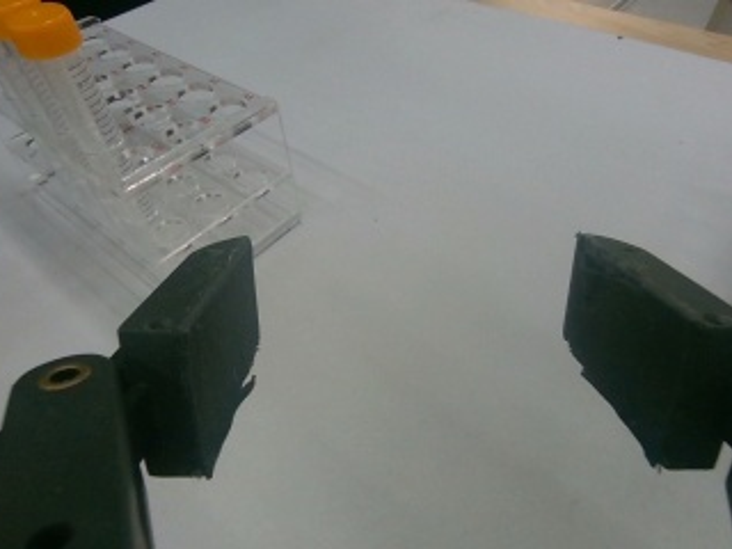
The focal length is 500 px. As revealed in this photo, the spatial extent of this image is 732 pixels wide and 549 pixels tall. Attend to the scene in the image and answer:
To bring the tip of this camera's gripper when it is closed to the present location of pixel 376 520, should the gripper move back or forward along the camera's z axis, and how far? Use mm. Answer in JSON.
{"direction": "forward", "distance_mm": 61}

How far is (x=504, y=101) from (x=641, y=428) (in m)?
0.302

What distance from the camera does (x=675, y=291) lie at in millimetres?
76

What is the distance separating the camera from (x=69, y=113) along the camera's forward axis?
0.190 metres

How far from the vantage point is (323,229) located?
0.269m

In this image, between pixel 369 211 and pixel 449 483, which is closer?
pixel 449 483

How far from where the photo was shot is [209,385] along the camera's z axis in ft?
0.254

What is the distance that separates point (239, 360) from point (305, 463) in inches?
4.40

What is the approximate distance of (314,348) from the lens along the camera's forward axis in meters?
0.221

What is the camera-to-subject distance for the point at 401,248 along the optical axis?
257 millimetres

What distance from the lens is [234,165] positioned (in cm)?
25.8

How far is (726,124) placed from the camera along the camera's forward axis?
1.016ft

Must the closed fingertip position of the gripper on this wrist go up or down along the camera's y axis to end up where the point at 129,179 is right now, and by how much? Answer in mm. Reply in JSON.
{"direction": "up", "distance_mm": 42}

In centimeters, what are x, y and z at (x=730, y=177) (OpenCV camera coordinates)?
(20.9, -5.6, 27.8)

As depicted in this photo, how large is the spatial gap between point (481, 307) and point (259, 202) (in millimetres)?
137

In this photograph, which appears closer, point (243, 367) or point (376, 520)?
point (243, 367)

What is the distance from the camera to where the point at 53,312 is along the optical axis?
9.53 inches

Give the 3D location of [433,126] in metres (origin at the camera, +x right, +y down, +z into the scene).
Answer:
(0.044, -0.097, 0.326)

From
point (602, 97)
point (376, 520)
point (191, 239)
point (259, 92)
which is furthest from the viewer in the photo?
point (259, 92)

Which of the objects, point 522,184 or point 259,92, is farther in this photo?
point 259,92

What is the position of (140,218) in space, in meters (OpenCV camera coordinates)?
(-0.098, -0.024, 0.218)

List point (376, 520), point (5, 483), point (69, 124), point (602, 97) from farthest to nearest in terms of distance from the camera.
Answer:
point (602, 97), point (69, 124), point (376, 520), point (5, 483)

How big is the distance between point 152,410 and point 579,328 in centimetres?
7.7

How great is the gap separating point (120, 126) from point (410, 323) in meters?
0.154

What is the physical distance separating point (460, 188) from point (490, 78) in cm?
12.7

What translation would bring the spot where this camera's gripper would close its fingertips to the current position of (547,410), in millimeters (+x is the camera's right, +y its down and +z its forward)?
(61, 47, 83)

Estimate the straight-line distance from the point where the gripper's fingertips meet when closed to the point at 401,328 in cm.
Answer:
11.4
